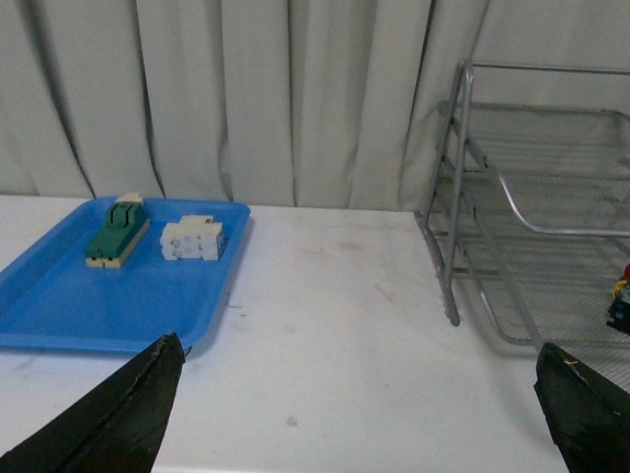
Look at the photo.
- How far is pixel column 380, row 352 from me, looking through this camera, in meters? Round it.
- 0.46 m
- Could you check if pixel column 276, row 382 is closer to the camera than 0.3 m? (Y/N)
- N
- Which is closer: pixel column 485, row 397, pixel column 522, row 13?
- pixel column 485, row 397
